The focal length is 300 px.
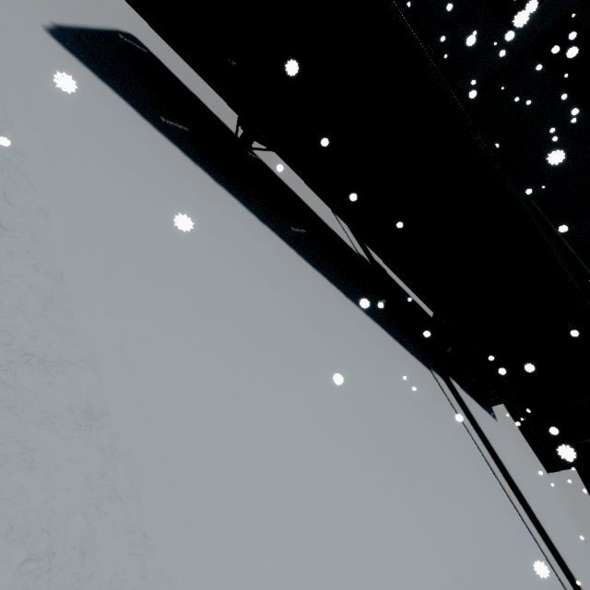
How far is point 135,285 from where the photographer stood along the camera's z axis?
3719 mm

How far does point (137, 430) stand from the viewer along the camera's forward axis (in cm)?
293

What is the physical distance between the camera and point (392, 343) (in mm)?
8219

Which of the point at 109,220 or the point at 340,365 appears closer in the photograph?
the point at 109,220

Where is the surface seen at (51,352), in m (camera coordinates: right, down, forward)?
(-2.22, 0.53, 2.69)

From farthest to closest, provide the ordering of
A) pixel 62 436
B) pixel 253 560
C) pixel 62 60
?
pixel 62 60, pixel 253 560, pixel 62 436

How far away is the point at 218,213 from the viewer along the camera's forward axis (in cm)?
575

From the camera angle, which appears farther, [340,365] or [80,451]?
[340,365]

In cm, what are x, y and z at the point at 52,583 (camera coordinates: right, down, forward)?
(-166, 197, 202)

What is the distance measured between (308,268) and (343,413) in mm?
3350

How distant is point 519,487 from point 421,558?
5902mm

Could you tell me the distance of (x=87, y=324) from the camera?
3104mm

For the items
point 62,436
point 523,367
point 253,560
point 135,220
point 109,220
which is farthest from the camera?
point 523,367

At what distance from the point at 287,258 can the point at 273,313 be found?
1.79 metres

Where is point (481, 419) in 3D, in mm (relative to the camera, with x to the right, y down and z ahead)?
(5863, 3923, 9266)

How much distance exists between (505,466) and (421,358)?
378 cm

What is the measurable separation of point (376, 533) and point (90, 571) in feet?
12.4

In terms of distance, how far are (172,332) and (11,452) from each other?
179 cm

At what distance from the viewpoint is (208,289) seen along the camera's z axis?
14.9 ft

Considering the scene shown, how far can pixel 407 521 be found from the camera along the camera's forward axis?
16.3 ft

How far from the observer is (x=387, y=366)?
7.30 meters

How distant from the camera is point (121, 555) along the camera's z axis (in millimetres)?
2338

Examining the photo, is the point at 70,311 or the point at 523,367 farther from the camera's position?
the point at 523,367
